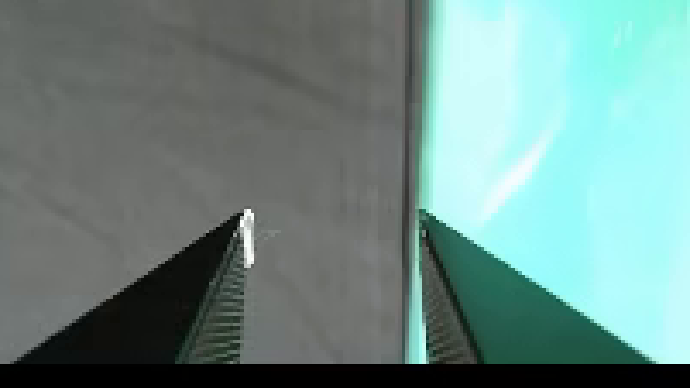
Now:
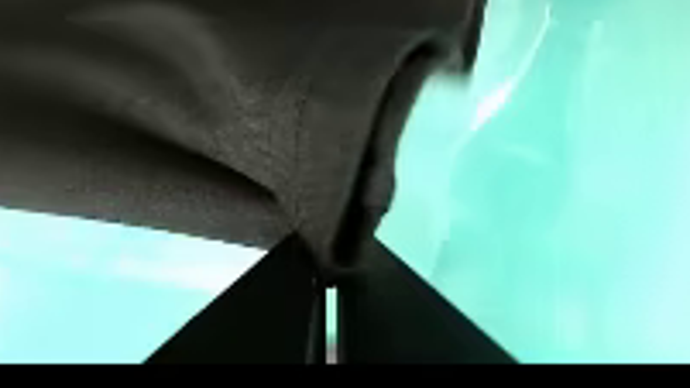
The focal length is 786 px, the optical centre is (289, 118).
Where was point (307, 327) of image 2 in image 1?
on the gripper
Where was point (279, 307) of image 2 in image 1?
on the gripper
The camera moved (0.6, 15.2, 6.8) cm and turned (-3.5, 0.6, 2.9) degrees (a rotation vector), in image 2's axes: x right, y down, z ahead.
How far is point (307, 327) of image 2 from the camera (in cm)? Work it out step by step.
Match in image 1: it moves with the camera, so can't triangulate
Estimated depth ≈ 11.3 cm
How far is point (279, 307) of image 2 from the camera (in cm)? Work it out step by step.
Match in image 1: it moves with the camera, so can't triangulate
Estimated depth ≈ 12.2 cm
